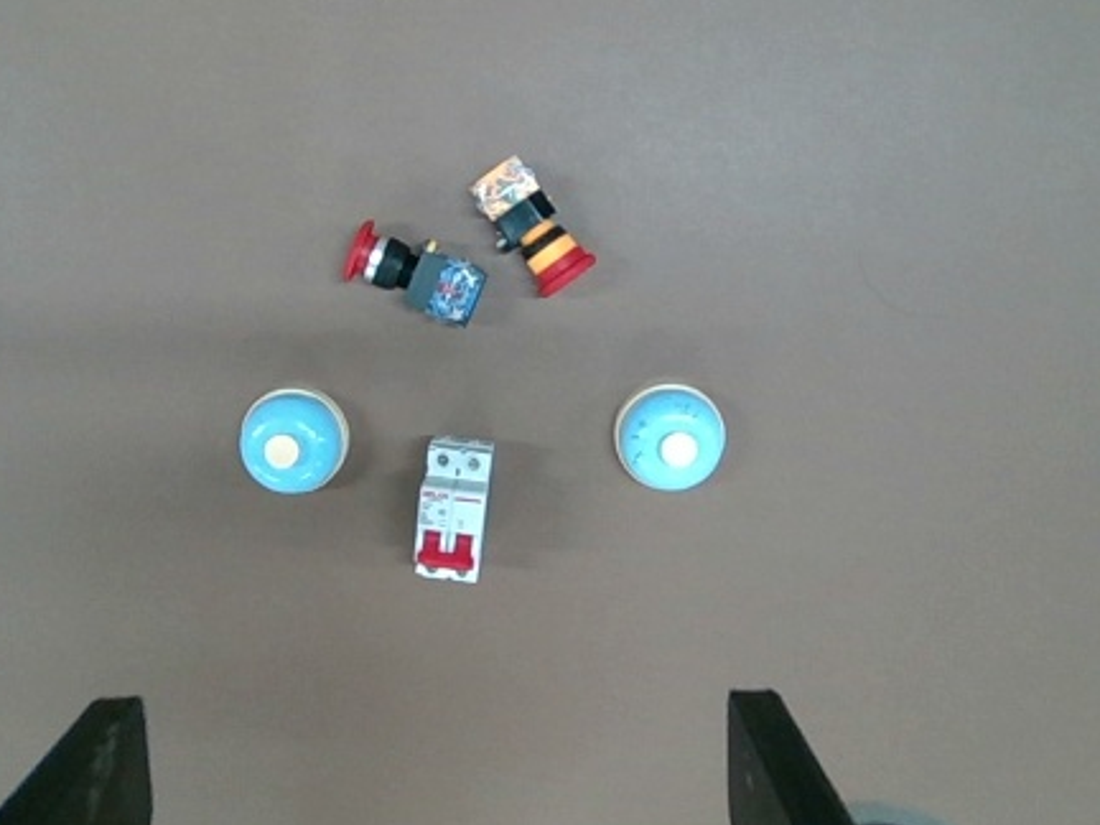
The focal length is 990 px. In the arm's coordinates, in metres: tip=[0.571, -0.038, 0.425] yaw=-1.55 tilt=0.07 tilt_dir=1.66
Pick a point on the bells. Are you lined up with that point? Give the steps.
Bells: at (291, 444)
Spot straight below the gripper: (525, 366)
Gap right in the picture ≈ -0.131 m
Gap up in the picture ≈ -0.037 m
Picture right, in the arm's axes = (cos(yaw), sin(yaw)) = (cos(-1.55), sin(-1.55)) = (0.021, -1.000)
Picture up, in the arm's axes = (-sin(yaw), cos(yaw)) = (1.000, 0.021)
Move = gap right × picture right + gap up × picture up = -0.131 × (0.021, -1.000) + (-0.037) × (1.000, 0.021) = (-0.040, 0.130) m
Target = tip + move = (0.571, -0.038) + (-0.040, 0.130) = (0.531, 0.092) m
Distance to move = √((-0.040)² + 0.130²) = 0.136 m
Lined up (within 0.02 m)? 0.136 ≥ 0.02, so no
